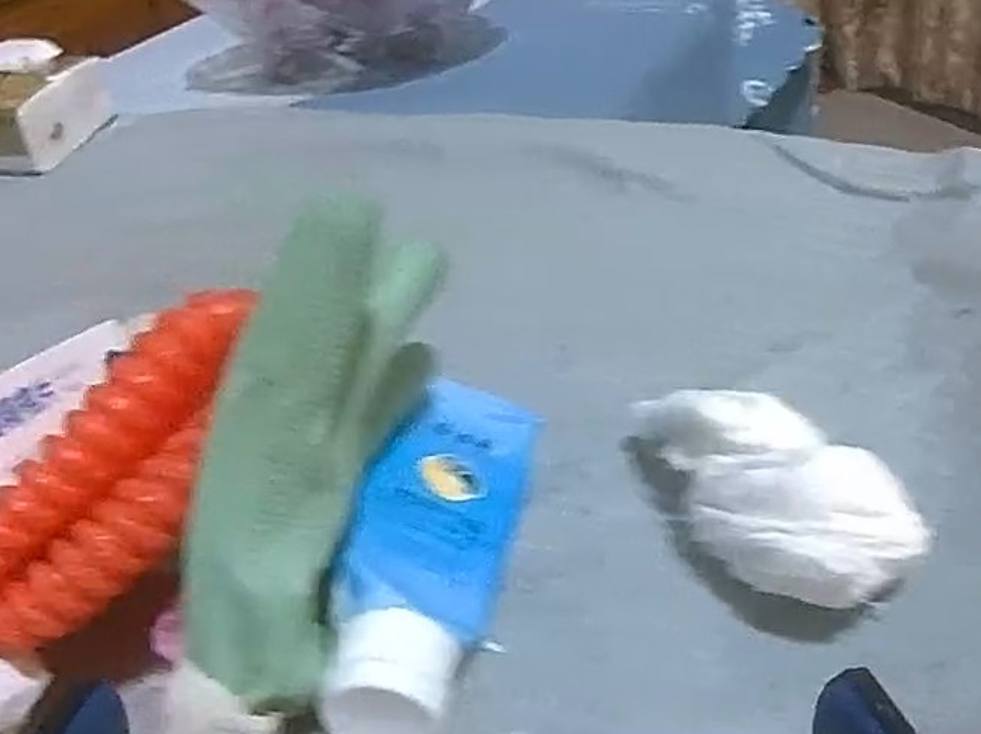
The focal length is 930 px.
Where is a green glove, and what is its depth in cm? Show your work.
Location: (322, 379)
Edges: (217, 682), (380, 227)
Size in the image = √((380 - 217)² + (682 - 227)²) = 483 px
Actual size ≈ 10.9 cm
Distance from the camera = focal length · actual size / size in the image = 930 · 10.9 / 483 = 21.0 cm
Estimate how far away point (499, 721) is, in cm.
21.4
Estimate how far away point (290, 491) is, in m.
0.203
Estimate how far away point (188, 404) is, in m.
0.213
